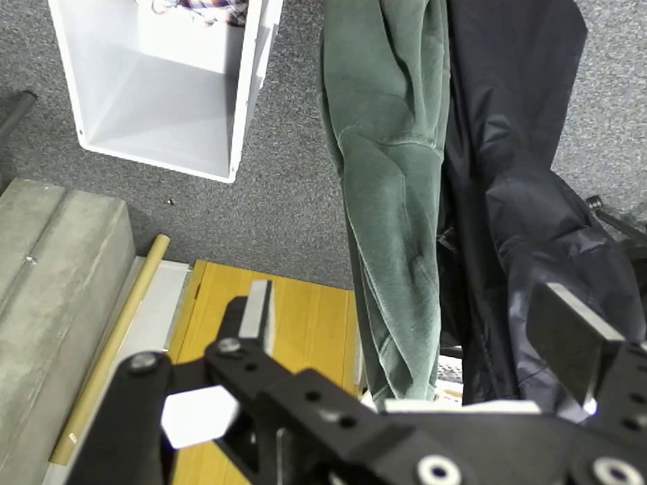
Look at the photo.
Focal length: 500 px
When the hoodie at 392,186 and the point at 99,378 are compared by camera distance, the farther is the point at 99,378.
In this image, the depth of the point at 525,73 is roughly 0.7 m.
Measured from the camera, the farther of the point at 564,113 and the point at 28,354 is the point at 28,354.
In this image, the depth of the point at 582,79 is roughly 1.8 m.
The range from the camera to the point at 18,367 is 1.9 m.
Along the camera's viewing axis, the point at 324,103 is 0.7 m out.
